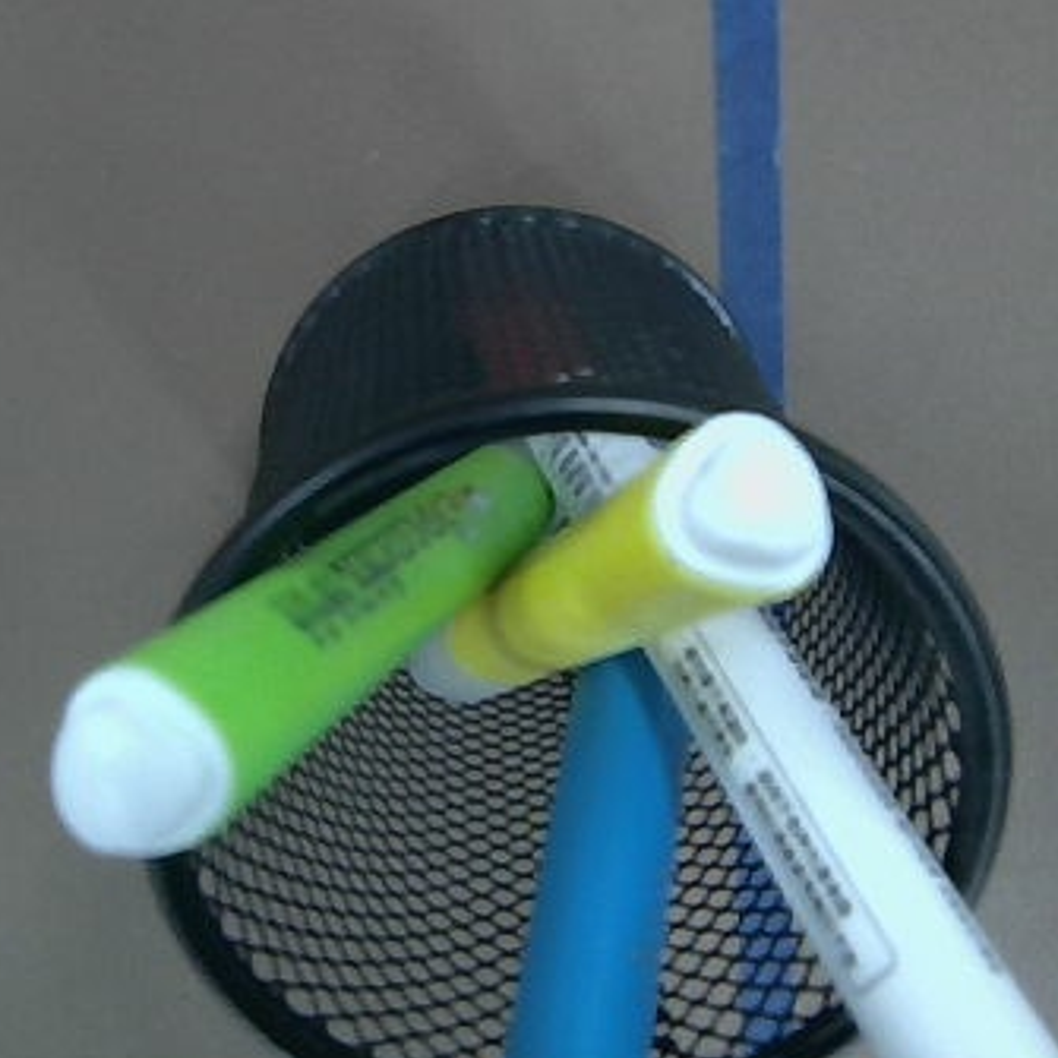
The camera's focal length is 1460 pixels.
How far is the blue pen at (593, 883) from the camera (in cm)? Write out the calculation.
Physical size ~ 1.3 cm
Edges: (541, 877), (667, 892)
Size in the image = sqrt((667 - 541)**2 + (892 - 877)**2) = 127 px
Distance from the camera = focal length * physical size / size in the image = 1460 * 1.3 / 127 = 14.9 cm
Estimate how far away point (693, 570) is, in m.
0.121
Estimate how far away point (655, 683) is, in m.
0.168
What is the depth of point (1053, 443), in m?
0.239
